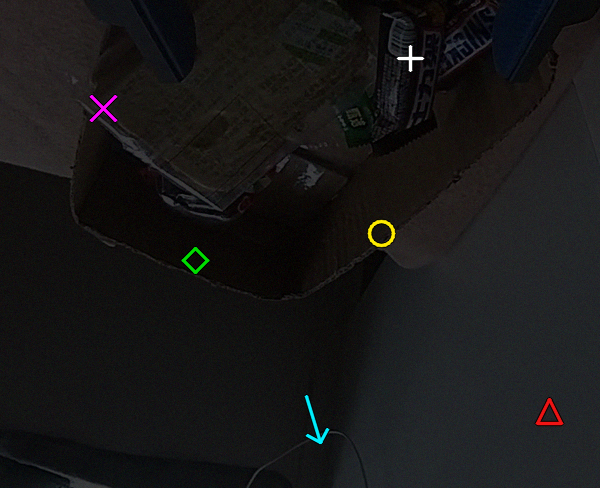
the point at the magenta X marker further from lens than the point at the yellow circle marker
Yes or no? no
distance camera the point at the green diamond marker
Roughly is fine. 14 in
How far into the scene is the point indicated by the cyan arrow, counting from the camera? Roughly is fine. 29 in
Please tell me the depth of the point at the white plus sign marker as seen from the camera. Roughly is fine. 8 in
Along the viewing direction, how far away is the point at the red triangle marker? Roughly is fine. 9 in
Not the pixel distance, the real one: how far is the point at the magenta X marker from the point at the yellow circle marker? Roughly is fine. 6 in
